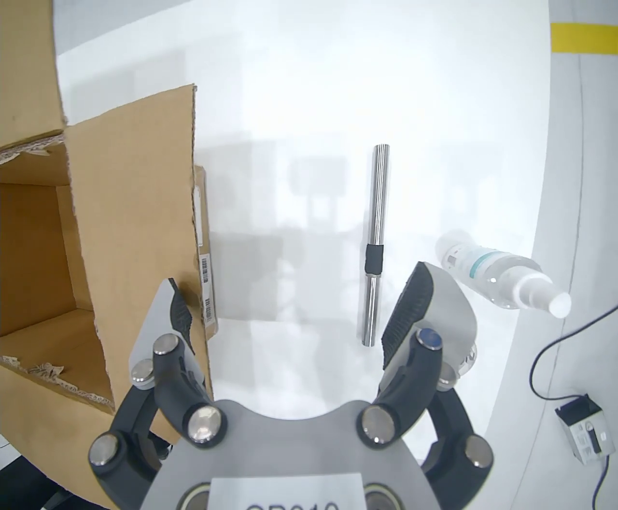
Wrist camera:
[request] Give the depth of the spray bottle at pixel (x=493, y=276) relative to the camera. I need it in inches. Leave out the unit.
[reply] 6.5
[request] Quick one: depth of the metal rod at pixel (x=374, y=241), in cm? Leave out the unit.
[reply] 26.0
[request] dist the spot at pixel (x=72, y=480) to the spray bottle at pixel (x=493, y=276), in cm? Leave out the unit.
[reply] 46.1
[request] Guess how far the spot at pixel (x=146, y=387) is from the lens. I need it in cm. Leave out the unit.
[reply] 8.0
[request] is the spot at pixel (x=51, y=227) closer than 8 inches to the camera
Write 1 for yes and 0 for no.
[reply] 0
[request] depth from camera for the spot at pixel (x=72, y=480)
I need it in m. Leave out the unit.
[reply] 0.237
